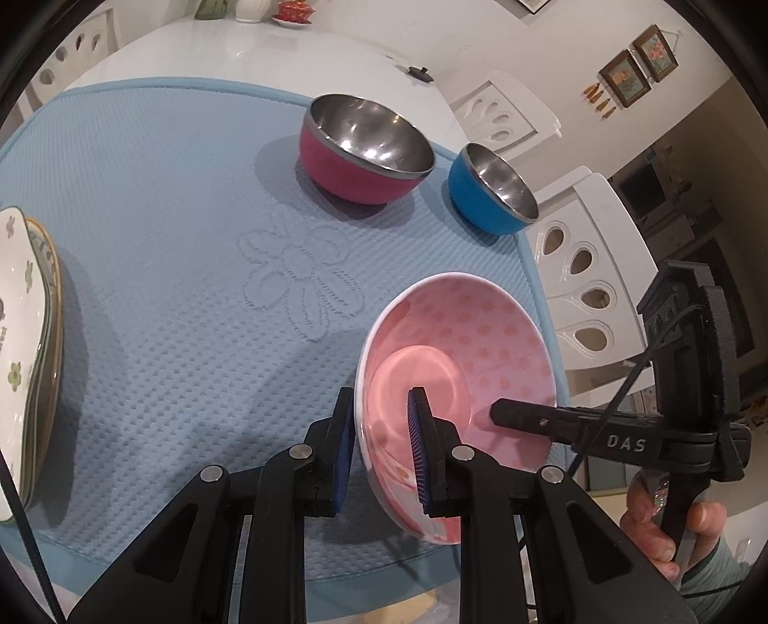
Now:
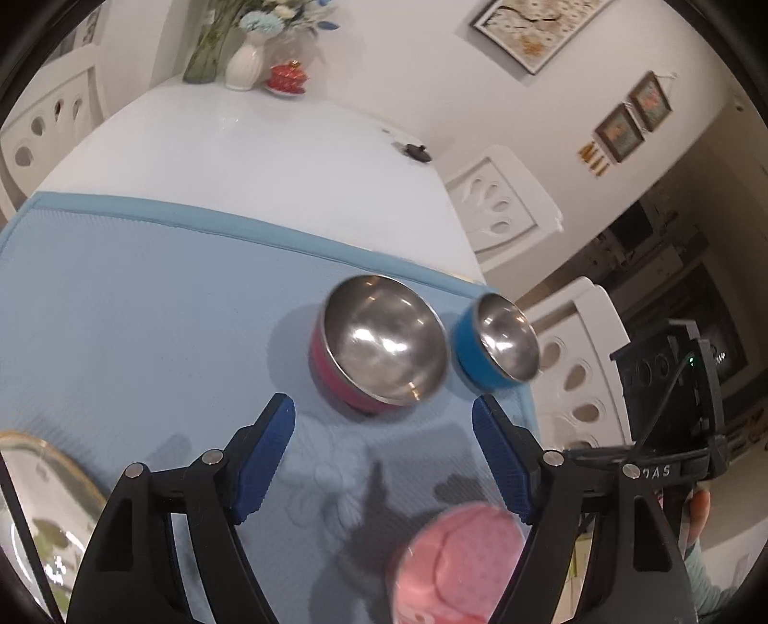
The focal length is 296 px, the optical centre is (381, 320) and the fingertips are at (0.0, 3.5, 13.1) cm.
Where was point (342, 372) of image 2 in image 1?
[327, 138]
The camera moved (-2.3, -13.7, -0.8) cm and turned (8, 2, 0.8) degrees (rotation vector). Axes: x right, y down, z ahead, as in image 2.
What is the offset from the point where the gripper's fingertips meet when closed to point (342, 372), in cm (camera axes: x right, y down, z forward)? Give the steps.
In image 1: (327, 138)
Lens distortion: too large to triangulate
Estimated depth ≈ 19.5 cm
Right of the camera = (x - centre x) · depth / focal length = (342 - 381) · 19.5 / 296 = -2.6 cm
Down from the camera = (y - centre y) · depth / focal length = (372 - 320) · 19.5 / 296 = 3.4 cm
From the fingertips = (right, down, depth) - fingertips = (-2.6, 3.4, 19.5) - (0.0, 3.5, 13.1) = (-2.6, -0.1, 6.4) cm
If I closed now, would that point be between the fingertips? no
